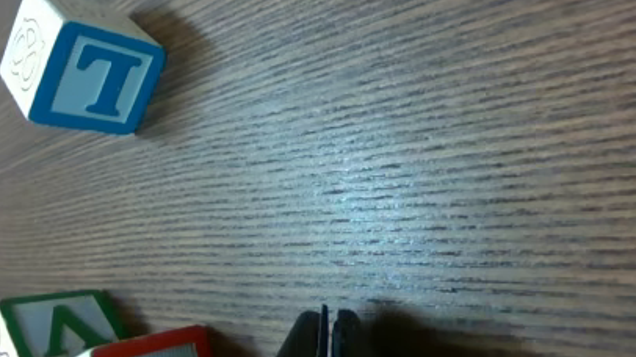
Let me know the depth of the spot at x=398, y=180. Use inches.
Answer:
3.8
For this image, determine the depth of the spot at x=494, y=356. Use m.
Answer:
0.082
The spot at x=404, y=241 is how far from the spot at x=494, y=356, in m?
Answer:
0.024
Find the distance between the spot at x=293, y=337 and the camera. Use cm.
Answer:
8.1
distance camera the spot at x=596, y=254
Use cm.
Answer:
7.3
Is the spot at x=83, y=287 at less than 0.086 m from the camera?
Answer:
No.
